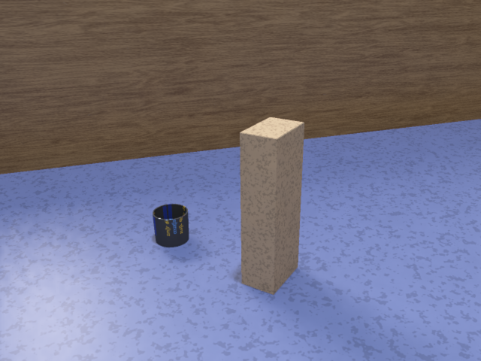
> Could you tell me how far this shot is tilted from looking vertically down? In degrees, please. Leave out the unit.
66
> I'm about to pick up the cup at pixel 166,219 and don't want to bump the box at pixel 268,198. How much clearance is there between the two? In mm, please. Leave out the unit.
121
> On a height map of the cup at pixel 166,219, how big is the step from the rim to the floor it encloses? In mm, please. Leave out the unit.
41
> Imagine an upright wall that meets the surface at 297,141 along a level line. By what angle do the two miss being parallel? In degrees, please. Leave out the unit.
0
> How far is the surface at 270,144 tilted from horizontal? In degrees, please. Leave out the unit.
90
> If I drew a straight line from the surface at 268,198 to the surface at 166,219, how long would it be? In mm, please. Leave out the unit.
236
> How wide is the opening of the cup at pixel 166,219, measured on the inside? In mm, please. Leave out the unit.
48
